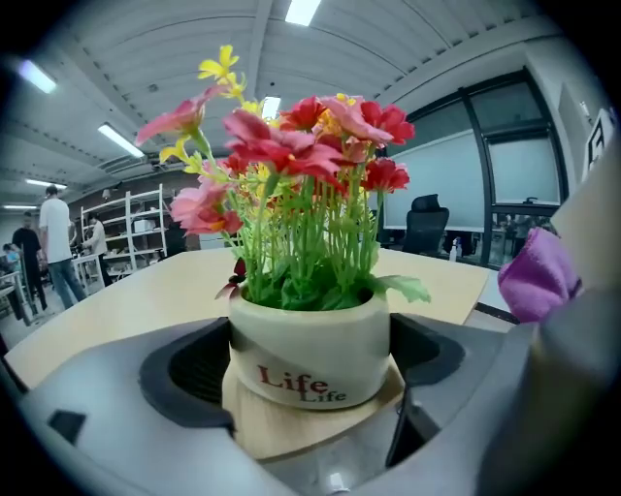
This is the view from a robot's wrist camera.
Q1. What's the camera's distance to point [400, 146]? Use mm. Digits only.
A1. 2125

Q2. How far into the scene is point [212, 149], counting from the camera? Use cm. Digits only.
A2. 293.2

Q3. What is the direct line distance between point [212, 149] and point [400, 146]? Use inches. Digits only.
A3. 169.3

